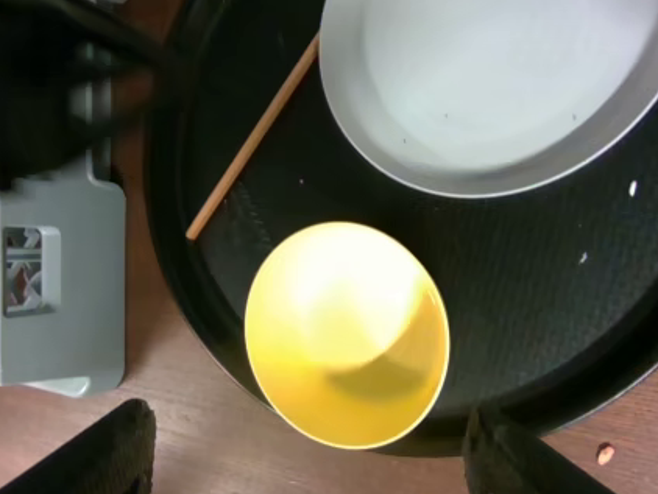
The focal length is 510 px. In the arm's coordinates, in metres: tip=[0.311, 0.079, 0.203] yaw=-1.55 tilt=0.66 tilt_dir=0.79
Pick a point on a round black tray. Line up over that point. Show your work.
Round black tray: at (582, 268)
Going straight down, the gripper lands at: (488, 314)
Error right in the image ≈ 0.047 m
Error up in the image ≈ 0.026 m
Image right, in the arm's axes = (cos(yaw), sin(yaw)) = (cos(-1.55), sin(-1.55)) = (0.021, -1.000)
Image up, in the arm's axes = (-sin(yaw), cos(yaw)) = (1.000, 0.021)
Move = error right × image right + error up × image up = 0.047 × (0.021, -1.000) + 0.026 × (1.000, 0.021) = (0.027, -0.046) m
Target = tip + move = (0.311, 0.079) + (0.027, -0.046) = (0.338, 0.033) m
Distance to move = √(0.027² + (-0.046)²) = 0.053 m
Already lined up (within 0.02 m)? 0.053 ≥ 0.02, so no
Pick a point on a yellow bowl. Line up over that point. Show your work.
Yellow bowl: at (346, 321)
Going straight down, the gripper lands at: (488, 314)
Error right in the image ≈ -0.079 m
Error up in the image ≈ -0.006 m
Image right, in the arm's axes = (cos(yaw), sin(yaw)) = (cos(-1.55), sin(-1.55)) = (0.021, -1.000)
Image up, in the arm's axes = (-sin(yaw), cos(yaw)) = (1.000, 0.021)
Move = error right × image right + error up × image up = -0.079 × (0.021, -1.000) + (-0.006) × (1.000, 0.021) = (-0.008, 0.079) m
Target = tip + move = (0.311, 0.079) + (-0.008, 0.079) = (0.303, 0.158) m
Distance to move = √((-0.008)² + 0.079²) = 0.079 m
Already lined up (within 0.02 m)? 0.079 ≥ 0.02, so no
